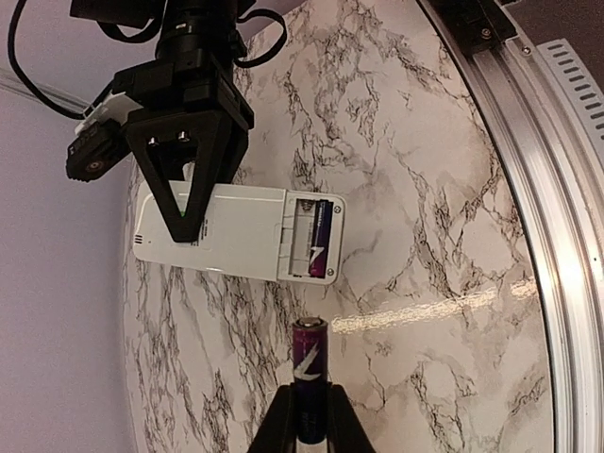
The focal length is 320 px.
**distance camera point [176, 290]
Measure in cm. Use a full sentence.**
Point [176, 290] lies at roughly 48.1 cm from the camera.

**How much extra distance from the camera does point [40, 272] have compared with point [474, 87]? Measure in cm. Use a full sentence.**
The range offset of point [40, 272] beyond point [474, 87] is 21.6 cm.

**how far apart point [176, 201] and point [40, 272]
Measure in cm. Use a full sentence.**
A string stretched from point [176, 201] to point [40, 272] would measure 55.8 cm.

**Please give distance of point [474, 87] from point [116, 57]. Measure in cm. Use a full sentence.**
From point [474, 87] to point [116, 57] it is 67.3 cm.

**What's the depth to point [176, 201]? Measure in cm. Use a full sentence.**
The distance between the lens and point [176, 201] is 18.7 cm.

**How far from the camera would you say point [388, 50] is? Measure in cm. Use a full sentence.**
Point [388, 50] has a depth from the camera of 33.6 cm.

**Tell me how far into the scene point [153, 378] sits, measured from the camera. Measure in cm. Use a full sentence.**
Point [153, 378] appears at a camera distance of 48.7 cm.

